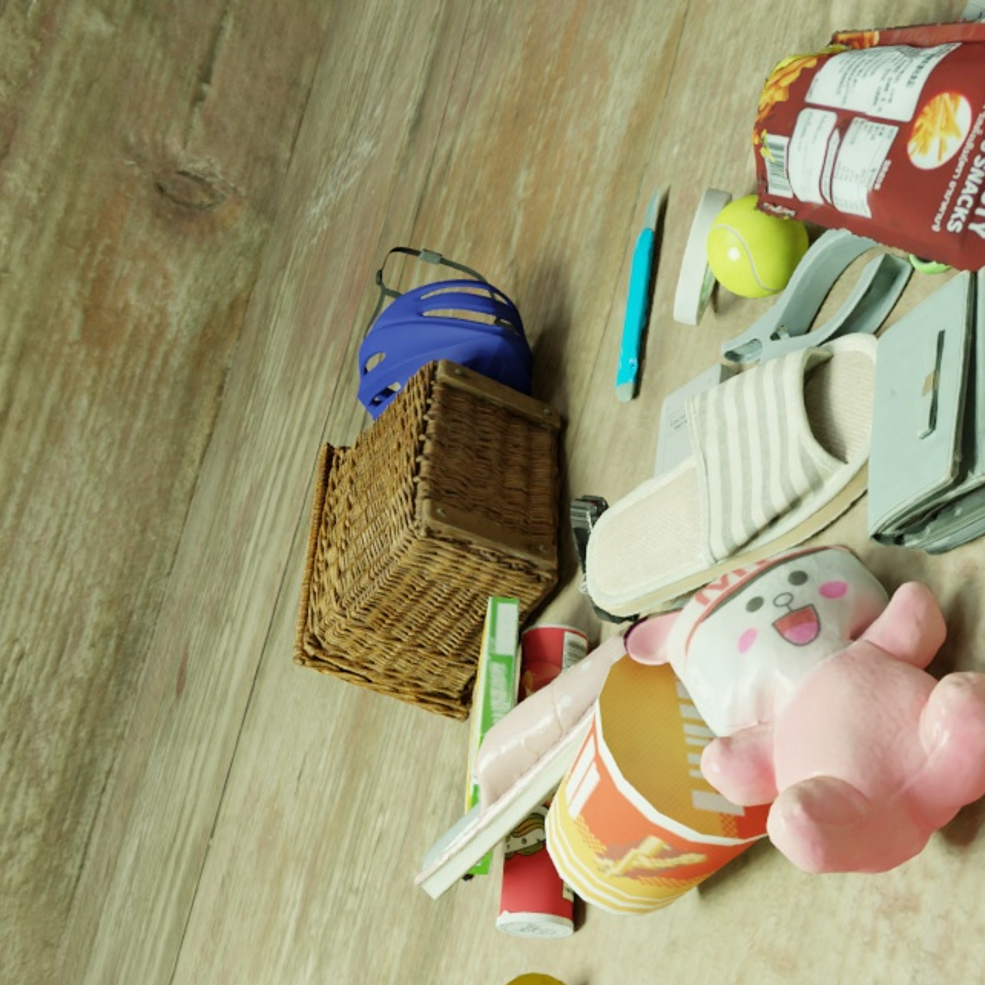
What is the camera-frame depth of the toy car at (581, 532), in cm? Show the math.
Edges: (583, 495), (617, 624)
Real size across the view ≈ 9.4 cm
Size in pixels = √((617 - 583)² + (624 - 495)²) = 133 px
Focal length ≈ 1410 px
Distance = focal length × real size / size in pixels = 1410 × 9.4 / 133 = 99.7 cm
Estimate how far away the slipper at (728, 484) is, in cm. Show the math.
Edges: (587, 549), (873, 406)
Real size across the view ≈ 19.5 cm
Size in pixels = √((873 - 587)² + (549 - 406)²) = 320 px
Distance = focal length × real size / size in pixels = 1410 × 19.5 / 320 = 85.9 cm
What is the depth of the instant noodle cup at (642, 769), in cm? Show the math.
Edges: (610, 666), (741, 854)
Real size across the view ≈ 12.9 cm
Size in pixels = √((741 - 610)² + (854 - 666)²) = 229 px
Distance = focal length × real size / size in pixels = 1410 × 12.9 / 229 = 79.4 cm
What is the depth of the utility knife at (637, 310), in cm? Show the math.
Edges: (652, 197), (626, 401)
Real size across the view ≈ 16.3 cm
Size in pixels = √((652 - 626)² + (401 - 197)²) = 206 px
Distance = focal length × real size / size in pixels = 1410 × 16.3 / 206 = 111.6 cm
